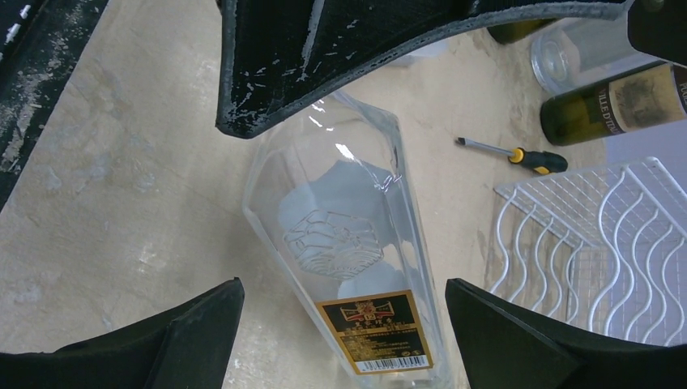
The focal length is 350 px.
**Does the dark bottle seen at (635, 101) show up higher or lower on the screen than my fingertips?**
Higher

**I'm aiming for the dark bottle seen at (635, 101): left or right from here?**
Right

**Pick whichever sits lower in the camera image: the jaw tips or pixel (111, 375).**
Pixel (111, 375)

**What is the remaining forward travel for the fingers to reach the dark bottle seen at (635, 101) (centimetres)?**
~28.6 centimetres

